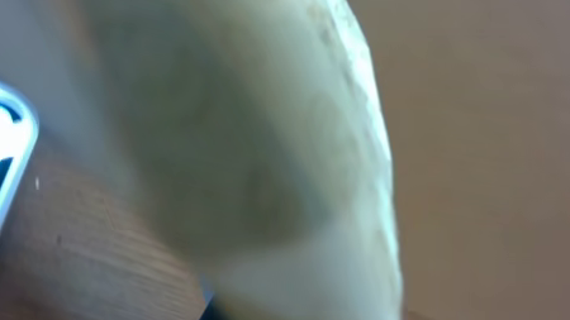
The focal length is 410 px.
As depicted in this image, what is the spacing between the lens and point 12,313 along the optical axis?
0.840 feet

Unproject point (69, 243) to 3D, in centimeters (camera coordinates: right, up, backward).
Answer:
(-15.5, -6.0, -29.0)

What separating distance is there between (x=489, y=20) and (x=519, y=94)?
0.199 ft

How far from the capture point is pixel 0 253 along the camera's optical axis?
26.2 centimetres

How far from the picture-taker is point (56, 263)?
0.281 metres

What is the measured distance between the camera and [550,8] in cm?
30.9

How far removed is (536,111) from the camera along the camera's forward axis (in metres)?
0.321

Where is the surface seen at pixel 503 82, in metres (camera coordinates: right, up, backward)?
(0.162, 0.058, -0.310)

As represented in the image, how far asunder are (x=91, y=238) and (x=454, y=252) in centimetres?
29.7

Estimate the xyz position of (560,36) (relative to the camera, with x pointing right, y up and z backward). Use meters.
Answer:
(0.208, 0.094, -0.314)

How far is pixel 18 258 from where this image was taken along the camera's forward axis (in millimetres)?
268

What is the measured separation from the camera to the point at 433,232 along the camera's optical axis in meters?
0.352

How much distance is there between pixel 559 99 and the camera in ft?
1.057

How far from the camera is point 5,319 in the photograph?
9.97 inches
